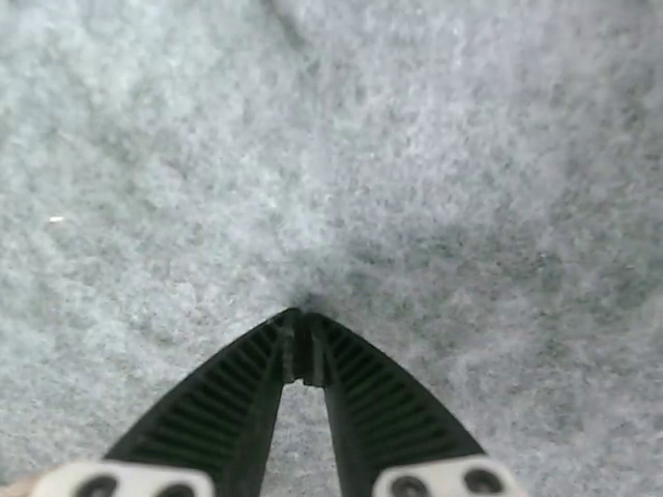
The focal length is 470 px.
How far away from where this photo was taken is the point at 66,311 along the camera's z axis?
12.5 centimetres

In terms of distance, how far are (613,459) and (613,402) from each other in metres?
0.022

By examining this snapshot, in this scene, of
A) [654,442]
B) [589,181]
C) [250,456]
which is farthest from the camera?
[654,442]

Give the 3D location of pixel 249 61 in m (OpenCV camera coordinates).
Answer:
(-0.016, -0.038, 0.099)

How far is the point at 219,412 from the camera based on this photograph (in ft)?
0.294

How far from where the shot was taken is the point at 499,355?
4.95 inches

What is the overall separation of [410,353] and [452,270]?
26 mm

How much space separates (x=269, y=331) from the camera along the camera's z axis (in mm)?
112

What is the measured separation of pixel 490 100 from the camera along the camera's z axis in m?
0.101

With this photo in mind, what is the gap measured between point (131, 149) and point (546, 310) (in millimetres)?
108

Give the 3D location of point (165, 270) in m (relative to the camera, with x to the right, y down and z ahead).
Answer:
(-0.041, 0.007, 0.120)

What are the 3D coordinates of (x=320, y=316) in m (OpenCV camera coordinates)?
(-0.002, 0.018, 0.119)

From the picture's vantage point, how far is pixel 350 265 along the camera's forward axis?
117mm

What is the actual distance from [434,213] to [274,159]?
4.0 cm

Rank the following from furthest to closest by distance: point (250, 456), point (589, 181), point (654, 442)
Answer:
point (654, 442)
point (589, 181)
point (250, 456)

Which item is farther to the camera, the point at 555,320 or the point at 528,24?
the point at 555,320

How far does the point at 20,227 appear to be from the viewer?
116 millimetres

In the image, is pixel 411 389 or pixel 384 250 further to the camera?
pixel 384 250

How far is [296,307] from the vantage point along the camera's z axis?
0.400 ft

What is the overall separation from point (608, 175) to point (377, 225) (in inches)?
2.09

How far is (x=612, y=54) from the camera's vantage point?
0.320ft

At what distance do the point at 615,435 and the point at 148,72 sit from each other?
15.6cm

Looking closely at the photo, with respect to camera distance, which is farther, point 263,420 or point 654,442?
point 654,442
